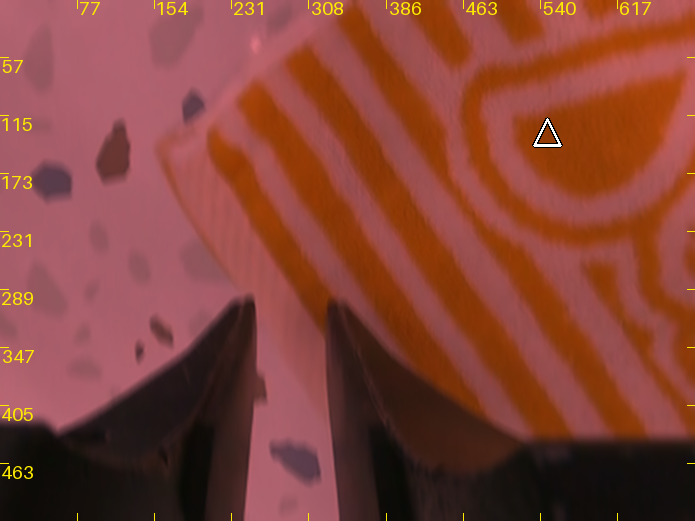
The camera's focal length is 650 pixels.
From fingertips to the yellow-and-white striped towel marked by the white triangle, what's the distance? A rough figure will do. About 76mm
